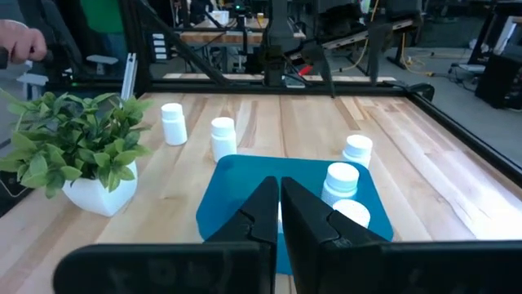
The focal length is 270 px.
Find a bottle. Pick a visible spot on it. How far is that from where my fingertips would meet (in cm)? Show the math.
Where the fingertips would meet: pixel (284, 190), depth ≈ 10.9 cm
Bottle: pixel (223, 131), depth ≈ 41.5 cm
Forward = object depth - fingertip depth = 41.5 - 10.9 = 30.6 cm
Right of the fingertips ≈ -6.5 cm
Down from the fingertips ≈ -3.9 cm
Distance = √(forward² + right² + down²) = √(30.6² + (-6.5)² + (-3.9)²) = 31.5 cm
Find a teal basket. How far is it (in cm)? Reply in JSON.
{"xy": [241, 171], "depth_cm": 34.7}
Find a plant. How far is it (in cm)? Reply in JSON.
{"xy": [75, 142], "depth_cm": 28.8}
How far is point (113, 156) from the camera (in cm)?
28.1
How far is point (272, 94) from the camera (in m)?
0.732
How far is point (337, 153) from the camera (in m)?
0.477
